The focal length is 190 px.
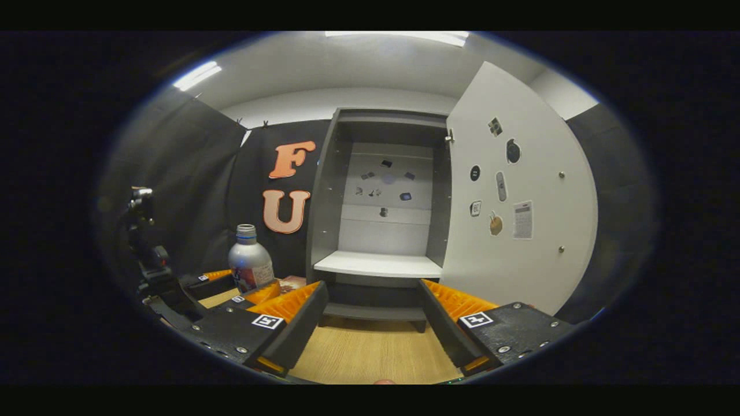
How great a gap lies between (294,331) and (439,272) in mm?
516

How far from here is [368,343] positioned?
44.1 cm

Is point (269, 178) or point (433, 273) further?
point (269, 178)

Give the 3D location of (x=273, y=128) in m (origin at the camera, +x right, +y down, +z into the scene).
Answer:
(-0.680, -0.663, 1.010)

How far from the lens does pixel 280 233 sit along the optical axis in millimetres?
981

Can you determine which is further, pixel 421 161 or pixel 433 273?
pixel 421 161

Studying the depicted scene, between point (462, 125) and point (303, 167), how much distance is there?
2.936 ft

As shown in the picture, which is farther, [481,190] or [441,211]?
[441,211]

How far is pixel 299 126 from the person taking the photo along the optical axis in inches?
40.41

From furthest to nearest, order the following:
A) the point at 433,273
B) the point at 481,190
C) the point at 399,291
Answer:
the point at 399,291
the point at 433,273
the point at 481,190

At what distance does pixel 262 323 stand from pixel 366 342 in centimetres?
56.4

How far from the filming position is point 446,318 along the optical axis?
8.0 cm

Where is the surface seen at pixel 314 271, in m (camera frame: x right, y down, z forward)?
(-0.174, 0.203, 0.515)

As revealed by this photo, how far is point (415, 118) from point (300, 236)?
88.8 cm

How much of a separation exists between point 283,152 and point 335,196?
627 mm

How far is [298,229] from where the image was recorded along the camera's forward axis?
98.4 centimetres

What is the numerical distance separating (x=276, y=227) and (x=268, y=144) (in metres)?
0.623

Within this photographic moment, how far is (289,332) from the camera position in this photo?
65 mm

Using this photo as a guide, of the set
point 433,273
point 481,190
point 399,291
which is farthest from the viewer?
point 399,291

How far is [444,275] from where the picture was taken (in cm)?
45.5

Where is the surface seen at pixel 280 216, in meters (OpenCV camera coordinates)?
(-0.533, 0.028, 0.984)

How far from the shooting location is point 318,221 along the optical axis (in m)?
0.536

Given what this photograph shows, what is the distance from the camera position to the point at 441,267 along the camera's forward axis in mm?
551
